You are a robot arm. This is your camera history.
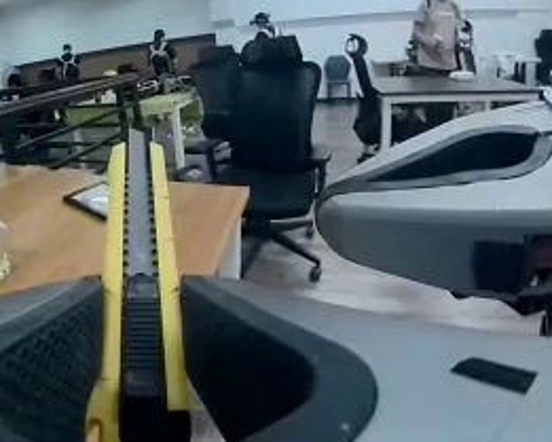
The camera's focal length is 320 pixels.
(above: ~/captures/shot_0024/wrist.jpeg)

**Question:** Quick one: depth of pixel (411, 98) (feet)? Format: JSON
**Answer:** {"result_ft": 7.1}

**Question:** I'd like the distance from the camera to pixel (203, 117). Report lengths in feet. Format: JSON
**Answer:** {"result_ft": 8.3}

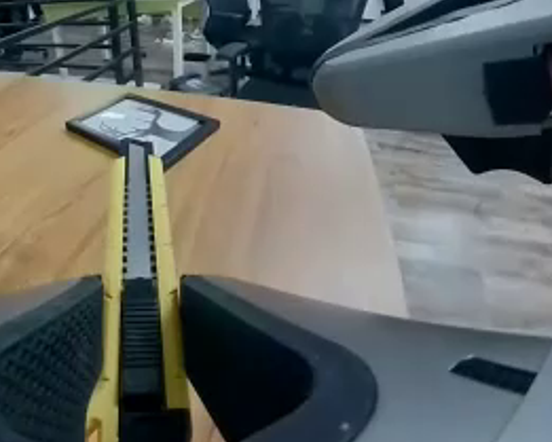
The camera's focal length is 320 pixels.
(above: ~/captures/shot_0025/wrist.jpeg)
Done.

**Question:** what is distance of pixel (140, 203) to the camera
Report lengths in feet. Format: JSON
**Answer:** {"result_ft": 0.4}

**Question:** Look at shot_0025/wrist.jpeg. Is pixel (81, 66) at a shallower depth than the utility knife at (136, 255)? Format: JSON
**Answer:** {"result": false}

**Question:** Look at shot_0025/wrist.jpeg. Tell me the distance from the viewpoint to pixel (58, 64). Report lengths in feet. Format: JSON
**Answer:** {"result_ft": 3.5}

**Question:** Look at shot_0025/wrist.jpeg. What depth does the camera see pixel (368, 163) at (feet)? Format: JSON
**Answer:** {"result_ft": 1.6}

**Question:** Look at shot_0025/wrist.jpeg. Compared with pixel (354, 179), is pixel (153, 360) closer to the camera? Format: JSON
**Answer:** {"result": true}

